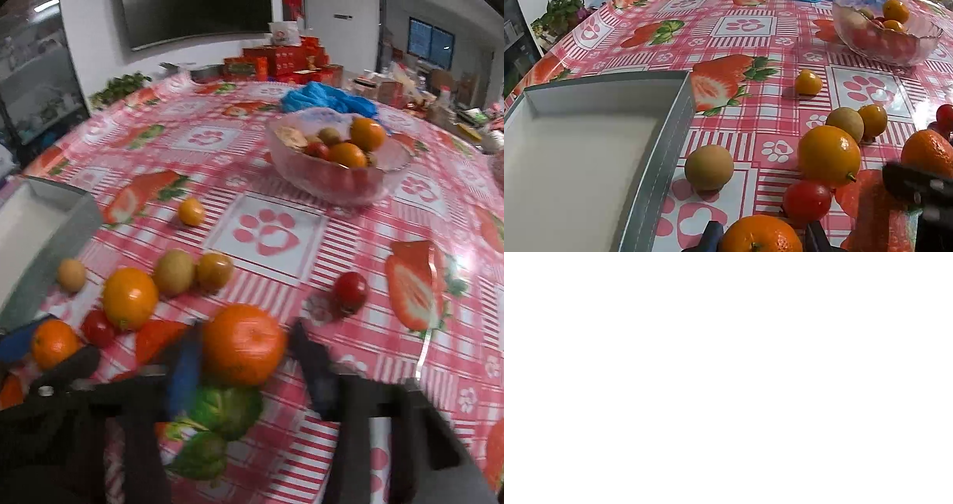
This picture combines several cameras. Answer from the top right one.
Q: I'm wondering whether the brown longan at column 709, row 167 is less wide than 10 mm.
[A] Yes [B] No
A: B
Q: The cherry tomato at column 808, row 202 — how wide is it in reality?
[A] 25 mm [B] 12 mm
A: A
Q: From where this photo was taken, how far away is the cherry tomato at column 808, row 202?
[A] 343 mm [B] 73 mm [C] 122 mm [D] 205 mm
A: C
